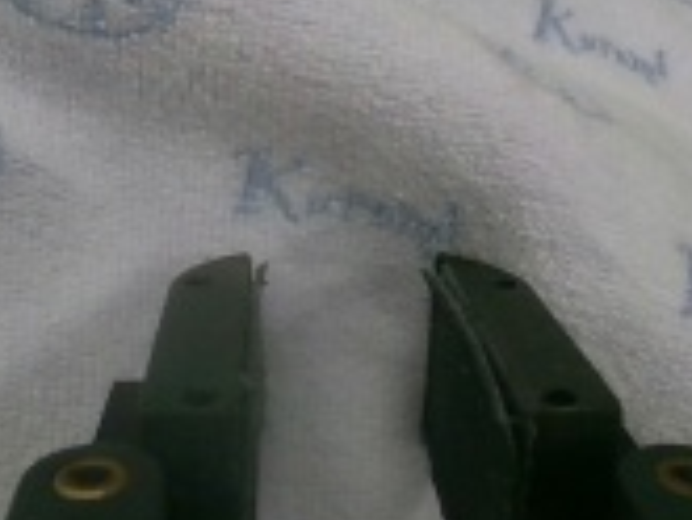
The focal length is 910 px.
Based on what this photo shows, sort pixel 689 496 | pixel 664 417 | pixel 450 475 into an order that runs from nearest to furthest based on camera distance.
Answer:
1. pixel 689 496
2. pixel 450 475
3. pixel 664 417

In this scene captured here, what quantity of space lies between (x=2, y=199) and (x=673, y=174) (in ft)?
0.326

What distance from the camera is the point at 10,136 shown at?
0.103m

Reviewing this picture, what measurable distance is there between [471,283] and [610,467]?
2.8cm

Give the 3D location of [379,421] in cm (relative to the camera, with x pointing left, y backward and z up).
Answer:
(-0.3, -10.2, -1.8)

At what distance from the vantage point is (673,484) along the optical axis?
74 millimetres

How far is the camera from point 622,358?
11.6cm

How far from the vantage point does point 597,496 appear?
7.8 cm

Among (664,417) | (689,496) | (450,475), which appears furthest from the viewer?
(664,417)

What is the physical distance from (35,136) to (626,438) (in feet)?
0.236

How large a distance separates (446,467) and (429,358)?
0.014 meters

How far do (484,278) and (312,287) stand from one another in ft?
0.071

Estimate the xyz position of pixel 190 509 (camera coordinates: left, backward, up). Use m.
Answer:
(0.013, -0.073, -0.020)

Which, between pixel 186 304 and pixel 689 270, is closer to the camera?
pixel 186 304

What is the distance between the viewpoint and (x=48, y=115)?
0.107 meters

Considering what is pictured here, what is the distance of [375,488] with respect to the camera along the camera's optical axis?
9.8 cm

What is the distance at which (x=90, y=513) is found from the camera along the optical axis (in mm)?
64

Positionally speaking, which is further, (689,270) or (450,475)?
(689,270)

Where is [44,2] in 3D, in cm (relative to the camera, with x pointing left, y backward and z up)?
(3.6, -10.6, 3.1)

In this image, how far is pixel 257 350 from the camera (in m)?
0.092

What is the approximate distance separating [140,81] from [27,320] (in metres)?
0.033

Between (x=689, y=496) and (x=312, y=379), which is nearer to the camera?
(x=689, y=496)

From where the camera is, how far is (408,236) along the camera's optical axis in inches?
4.59
